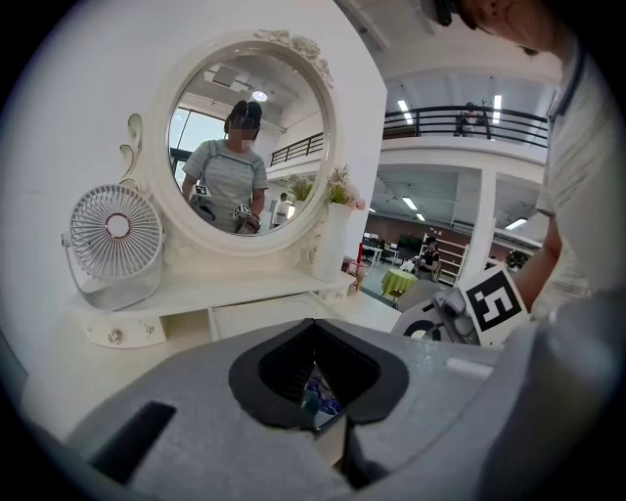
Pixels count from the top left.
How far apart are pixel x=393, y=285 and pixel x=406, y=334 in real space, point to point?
270.3 cm.
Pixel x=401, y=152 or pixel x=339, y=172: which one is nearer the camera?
Pixel x=339, y=172.
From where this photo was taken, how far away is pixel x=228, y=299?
25.6 cm.
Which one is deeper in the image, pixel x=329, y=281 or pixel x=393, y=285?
Pixel x=393, y=285.
